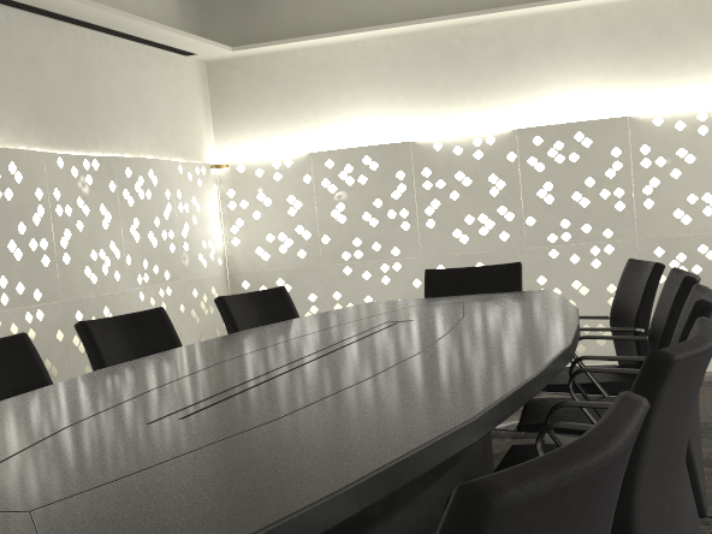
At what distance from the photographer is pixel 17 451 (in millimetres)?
1705

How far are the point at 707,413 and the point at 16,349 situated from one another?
306cm

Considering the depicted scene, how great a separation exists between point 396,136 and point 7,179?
8.11ft

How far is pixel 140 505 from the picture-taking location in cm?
127

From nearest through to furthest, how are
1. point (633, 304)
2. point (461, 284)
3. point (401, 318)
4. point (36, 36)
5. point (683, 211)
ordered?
point (401, 318), point (633, 304), point (461, 284), point (36, 36), point (683, 211)

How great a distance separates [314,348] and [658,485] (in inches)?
54.0

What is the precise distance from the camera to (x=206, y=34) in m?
6.49

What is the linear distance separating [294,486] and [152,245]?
4387 mm

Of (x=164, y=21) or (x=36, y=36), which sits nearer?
(x=36, y=36)

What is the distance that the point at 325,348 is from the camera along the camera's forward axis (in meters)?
2.78

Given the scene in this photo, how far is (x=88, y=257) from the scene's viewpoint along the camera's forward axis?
4.92m

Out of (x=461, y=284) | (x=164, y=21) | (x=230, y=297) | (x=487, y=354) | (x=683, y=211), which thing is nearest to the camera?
(x=487, y=354)

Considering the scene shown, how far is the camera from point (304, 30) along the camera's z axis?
6311 mm

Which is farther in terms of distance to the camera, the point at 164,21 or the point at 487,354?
the point at 164,21

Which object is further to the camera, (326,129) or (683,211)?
(326,129)

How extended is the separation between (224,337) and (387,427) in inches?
71.2

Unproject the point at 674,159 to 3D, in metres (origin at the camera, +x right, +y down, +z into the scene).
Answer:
(1.67, -0.56, 5.62)

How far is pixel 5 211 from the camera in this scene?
436 cm

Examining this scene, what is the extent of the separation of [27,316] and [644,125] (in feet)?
10.7

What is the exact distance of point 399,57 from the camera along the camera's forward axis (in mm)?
6153

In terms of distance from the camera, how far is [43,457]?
163 centimetres

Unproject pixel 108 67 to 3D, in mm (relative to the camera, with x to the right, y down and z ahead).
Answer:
(-1227, -986, 5396)

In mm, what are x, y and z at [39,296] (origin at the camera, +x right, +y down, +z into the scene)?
(-1370, 129, 4644)
